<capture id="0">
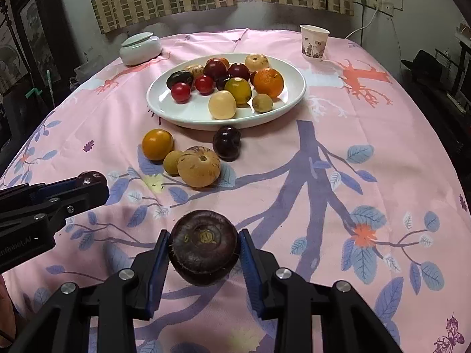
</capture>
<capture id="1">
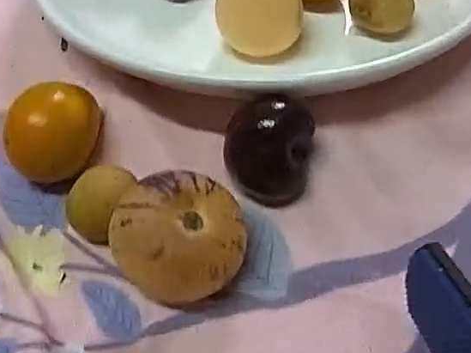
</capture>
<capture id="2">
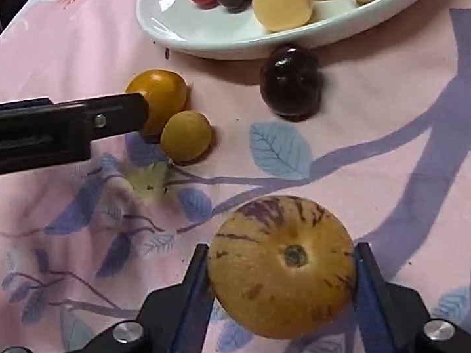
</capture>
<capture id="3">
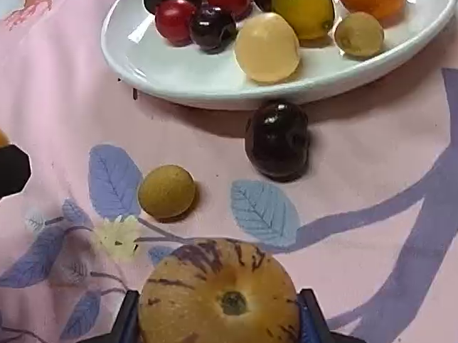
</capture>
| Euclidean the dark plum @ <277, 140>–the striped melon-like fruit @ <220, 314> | 11.7cm |
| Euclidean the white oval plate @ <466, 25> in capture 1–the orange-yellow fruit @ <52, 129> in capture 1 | 16.1cm |
